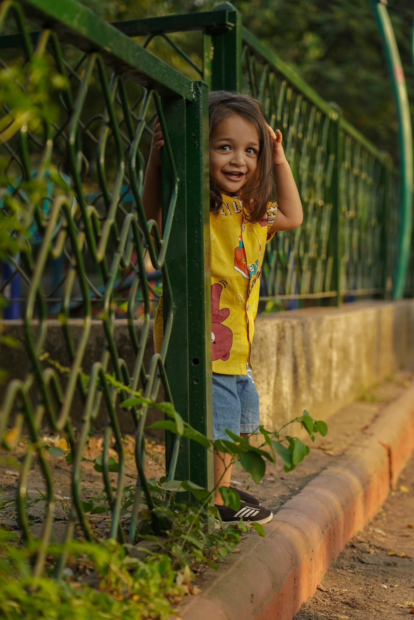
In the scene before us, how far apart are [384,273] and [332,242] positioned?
8.87ft

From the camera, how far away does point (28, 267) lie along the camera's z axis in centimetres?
137

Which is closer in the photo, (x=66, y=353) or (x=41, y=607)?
(x=41, y=607)

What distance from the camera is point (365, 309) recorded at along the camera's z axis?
6.04 metres

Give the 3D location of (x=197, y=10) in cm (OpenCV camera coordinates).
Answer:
(-15, -461, 1130)

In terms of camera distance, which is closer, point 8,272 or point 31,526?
point 31,526

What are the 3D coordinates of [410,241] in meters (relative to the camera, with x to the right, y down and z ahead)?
(2.41, -0.82, 8.71)

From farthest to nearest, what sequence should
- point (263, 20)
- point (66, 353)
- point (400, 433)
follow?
point (263, 20)
point (400, 433)
point (66, 353)

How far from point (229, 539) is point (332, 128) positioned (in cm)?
421

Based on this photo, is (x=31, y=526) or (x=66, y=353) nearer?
(x=31, y=526)

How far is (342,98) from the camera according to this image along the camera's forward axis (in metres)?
11.5

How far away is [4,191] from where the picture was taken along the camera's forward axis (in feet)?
4.59

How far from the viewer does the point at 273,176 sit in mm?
2529

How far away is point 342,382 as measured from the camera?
509cm

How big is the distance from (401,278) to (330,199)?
3201mm

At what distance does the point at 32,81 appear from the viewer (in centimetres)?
110

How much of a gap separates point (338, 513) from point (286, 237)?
79.8 inches

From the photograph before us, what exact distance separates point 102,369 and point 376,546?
2.03 metres

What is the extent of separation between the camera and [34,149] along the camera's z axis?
10.4 m

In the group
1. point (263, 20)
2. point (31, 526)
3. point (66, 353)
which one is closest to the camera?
point (31, 526)

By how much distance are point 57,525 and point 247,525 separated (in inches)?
22.5

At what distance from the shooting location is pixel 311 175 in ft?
16.5

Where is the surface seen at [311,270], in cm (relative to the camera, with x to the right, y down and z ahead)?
(75, -28, 522)
